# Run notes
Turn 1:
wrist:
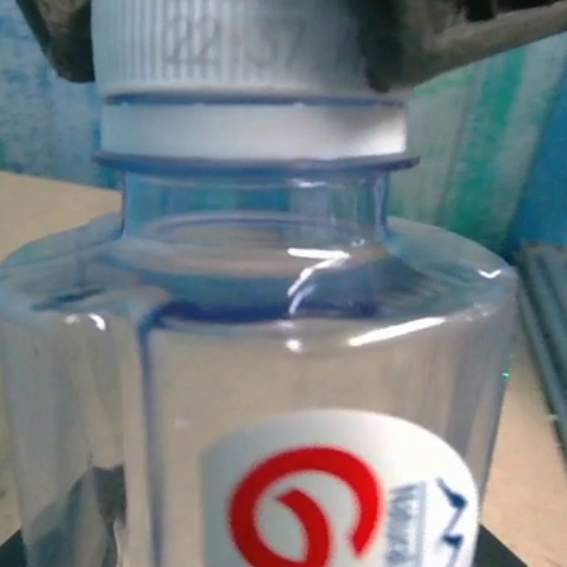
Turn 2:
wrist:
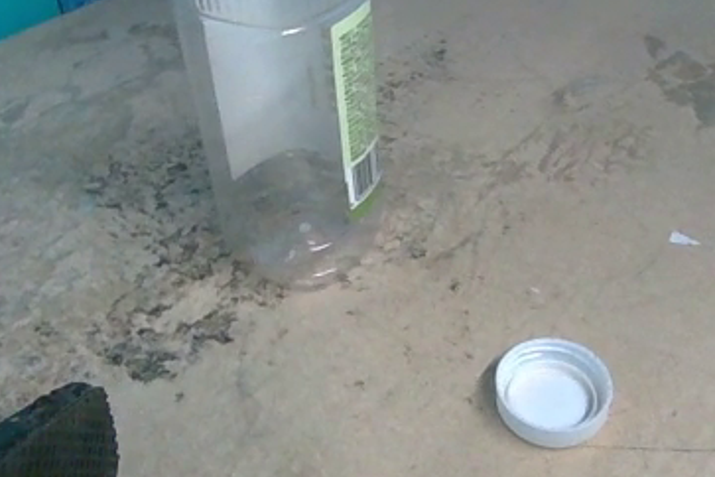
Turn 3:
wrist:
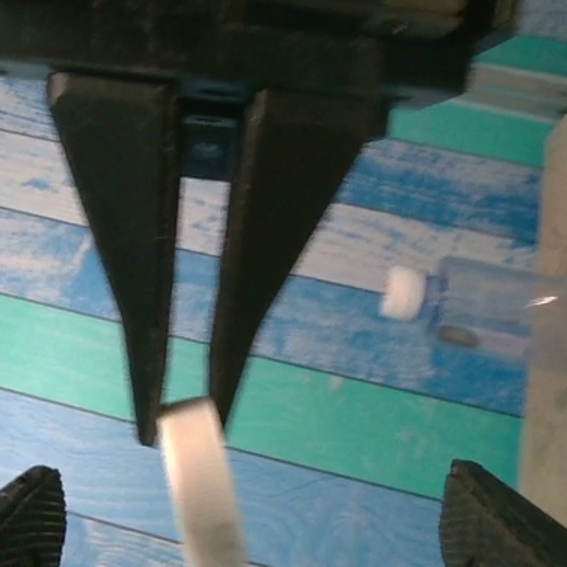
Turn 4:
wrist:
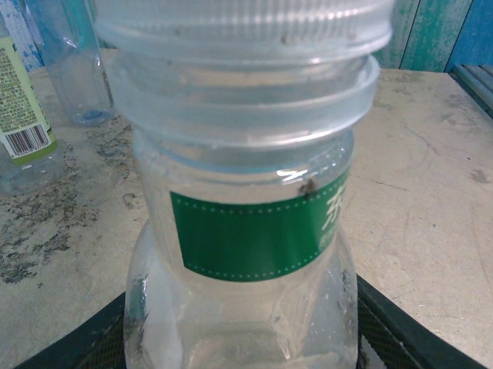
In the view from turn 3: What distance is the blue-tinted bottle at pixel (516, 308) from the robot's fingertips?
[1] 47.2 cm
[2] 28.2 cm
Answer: [2] 28.2 cm
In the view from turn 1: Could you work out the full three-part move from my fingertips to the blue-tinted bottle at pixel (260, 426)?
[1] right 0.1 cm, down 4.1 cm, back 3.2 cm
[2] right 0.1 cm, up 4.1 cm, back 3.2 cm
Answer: [2] right 0.1 cm, up 4.1 cm, back 3.2 cm
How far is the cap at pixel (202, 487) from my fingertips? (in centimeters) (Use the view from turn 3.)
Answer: 2.0 cm.
